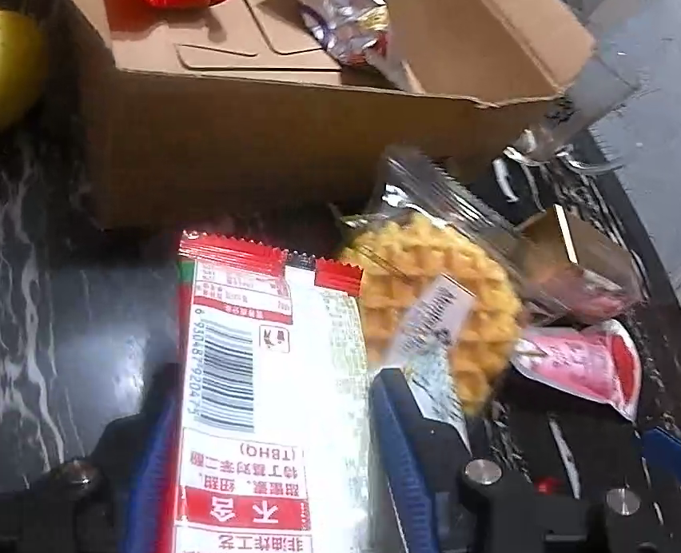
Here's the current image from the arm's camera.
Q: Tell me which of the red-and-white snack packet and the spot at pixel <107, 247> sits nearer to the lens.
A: That's the red-and-white snack packet.
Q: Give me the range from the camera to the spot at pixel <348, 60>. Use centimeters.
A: It's roughly 29.3 centimetres from the lens.
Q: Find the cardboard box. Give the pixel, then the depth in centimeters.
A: <279, 141>, 17.3 centimetres
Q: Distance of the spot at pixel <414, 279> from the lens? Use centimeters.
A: Approximately 18.7 centimetres.
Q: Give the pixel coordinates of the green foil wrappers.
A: I can't see the green foil wrappers here.
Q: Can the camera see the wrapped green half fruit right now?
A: no
